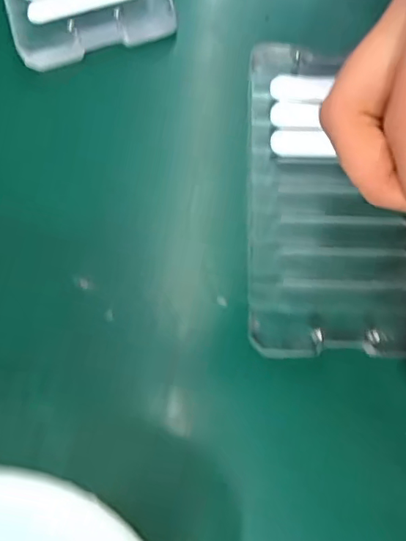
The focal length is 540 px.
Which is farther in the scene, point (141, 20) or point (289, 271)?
point (141, 20)

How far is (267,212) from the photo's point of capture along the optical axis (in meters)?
0.202

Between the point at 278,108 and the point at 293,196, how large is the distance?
0.037 metres

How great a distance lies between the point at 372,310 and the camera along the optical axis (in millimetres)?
195

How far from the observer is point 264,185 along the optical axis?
0.678 feet

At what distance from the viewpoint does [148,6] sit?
22.2 cm

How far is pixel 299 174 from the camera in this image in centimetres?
20.2

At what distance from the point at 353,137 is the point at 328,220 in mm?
48

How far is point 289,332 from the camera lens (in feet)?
0.647

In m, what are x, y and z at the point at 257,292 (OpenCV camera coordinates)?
(0.020, 0.008, 0.199)

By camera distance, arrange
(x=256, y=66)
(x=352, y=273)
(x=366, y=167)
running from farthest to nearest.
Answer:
(x=256, y=66), (x=352, y=273), (x=366, y=167)

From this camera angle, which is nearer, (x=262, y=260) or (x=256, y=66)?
(x=262, y=260)

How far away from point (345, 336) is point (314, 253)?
3.2 cm

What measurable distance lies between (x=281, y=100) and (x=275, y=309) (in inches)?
3.28

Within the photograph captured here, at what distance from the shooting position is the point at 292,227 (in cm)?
19.9

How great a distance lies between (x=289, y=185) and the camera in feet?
0.662

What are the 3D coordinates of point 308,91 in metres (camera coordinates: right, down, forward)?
(0.043, -0.072, 0.209)

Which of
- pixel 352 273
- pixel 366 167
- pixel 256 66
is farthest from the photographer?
pixel 256 66

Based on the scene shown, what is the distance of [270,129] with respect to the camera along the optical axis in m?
0.209

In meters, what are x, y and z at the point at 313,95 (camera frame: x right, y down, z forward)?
(0.045, -0.071, 0.208)

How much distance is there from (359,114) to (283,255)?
0.063 metres

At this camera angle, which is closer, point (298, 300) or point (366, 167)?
point (366, 167)

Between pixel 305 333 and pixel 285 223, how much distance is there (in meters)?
0.041
